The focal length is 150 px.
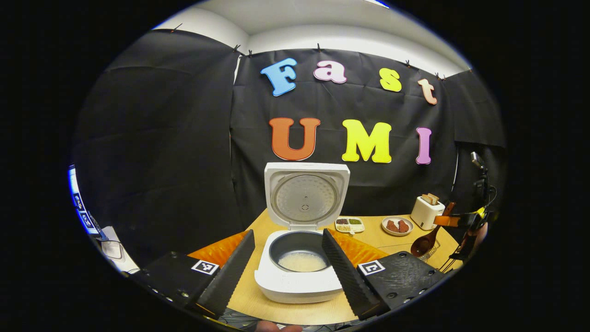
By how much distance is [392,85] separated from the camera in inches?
26.77

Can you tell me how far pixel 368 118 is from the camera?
77.8cm

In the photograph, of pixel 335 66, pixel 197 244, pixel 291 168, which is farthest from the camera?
pixel 335 66

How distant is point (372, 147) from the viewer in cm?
80.3

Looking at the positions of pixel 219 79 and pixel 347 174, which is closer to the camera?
pixel 347 174

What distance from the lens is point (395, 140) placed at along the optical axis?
0.76 m

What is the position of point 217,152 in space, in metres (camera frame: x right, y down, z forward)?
(-0.459, -0.102, 0.797)

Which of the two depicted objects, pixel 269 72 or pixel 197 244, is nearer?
pixel 197 244

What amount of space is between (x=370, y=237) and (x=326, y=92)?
936mm

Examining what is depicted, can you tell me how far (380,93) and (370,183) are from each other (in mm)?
672

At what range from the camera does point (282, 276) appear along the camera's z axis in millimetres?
240

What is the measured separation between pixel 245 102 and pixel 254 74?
0.27 m

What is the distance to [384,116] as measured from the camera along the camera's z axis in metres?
0.75

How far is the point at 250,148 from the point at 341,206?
698 mm

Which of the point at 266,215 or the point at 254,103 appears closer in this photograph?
the point at 266,215

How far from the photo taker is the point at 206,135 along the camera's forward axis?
27.99 inches

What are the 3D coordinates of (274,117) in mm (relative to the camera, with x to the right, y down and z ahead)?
(-119, -352, 861)

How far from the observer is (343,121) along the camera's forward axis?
2.653ft

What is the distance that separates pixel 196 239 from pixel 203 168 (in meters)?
0.49

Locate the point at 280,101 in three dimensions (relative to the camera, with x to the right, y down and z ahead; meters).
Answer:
(-0.087, -0.477, 0.841)

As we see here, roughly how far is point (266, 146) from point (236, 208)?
1.753 feet

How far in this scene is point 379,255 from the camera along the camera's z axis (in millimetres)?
78

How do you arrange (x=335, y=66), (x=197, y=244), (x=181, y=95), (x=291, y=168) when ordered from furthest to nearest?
(x=335, y=66) > (x=197, y=244) > (x=181, y=95) > (x=291, y=168)
